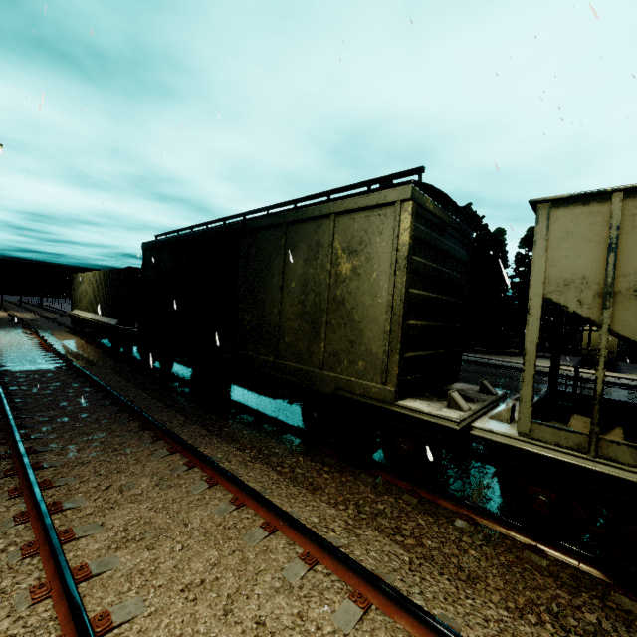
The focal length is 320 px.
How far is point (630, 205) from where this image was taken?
3311mm

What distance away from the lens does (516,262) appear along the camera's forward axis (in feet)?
118

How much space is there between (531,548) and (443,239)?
4791mm

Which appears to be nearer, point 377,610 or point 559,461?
point 377,610

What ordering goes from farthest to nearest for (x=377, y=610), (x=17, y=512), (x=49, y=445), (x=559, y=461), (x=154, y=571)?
(x=49, y=445), (x=17, y=512), (x=559, y=461), (x=154, y=571), (x=377, y=610)

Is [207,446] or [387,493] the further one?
[207,446]

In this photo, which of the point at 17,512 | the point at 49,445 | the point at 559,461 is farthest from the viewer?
the point at 49,445

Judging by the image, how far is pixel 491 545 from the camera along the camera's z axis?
4.03 metres

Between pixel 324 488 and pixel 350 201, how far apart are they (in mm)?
4859

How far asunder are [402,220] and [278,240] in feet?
9.78

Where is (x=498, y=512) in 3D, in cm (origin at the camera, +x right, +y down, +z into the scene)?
(271, 292, 480)

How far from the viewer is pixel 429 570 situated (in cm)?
366

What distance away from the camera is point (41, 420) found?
22.4ft

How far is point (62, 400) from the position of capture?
26.9 ft

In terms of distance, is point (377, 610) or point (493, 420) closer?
point (377, 610)

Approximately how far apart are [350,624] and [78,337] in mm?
22679

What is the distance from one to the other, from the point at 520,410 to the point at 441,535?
6.39 ft

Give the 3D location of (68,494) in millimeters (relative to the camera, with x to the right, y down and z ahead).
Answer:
(-3463, 2430, 4406)

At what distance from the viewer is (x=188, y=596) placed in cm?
302

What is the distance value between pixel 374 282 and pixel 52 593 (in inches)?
203

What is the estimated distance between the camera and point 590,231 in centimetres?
351

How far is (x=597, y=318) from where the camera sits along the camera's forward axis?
3449 millimetres

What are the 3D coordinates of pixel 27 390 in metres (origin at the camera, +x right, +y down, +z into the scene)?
(-8.01, 1.99, 8.77)
